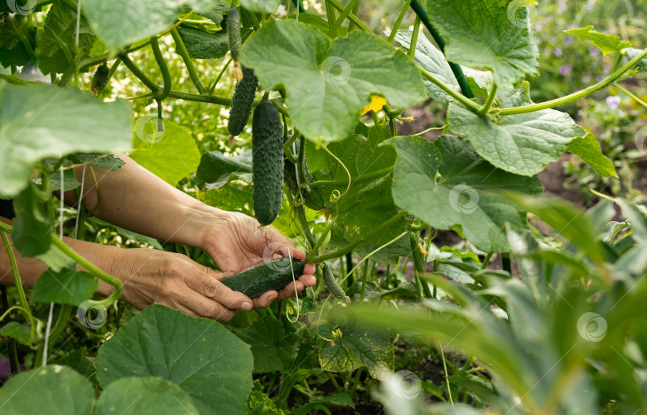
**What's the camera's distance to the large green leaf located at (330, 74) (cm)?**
78.7 centimeters

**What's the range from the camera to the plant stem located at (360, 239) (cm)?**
96.7 centimeters

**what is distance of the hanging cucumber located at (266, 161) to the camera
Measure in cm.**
86.9 centimeters

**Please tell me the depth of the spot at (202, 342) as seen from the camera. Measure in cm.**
85.1 centimeters

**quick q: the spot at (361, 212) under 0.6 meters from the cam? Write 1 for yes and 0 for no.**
0

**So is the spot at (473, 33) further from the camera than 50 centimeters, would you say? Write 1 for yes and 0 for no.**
1

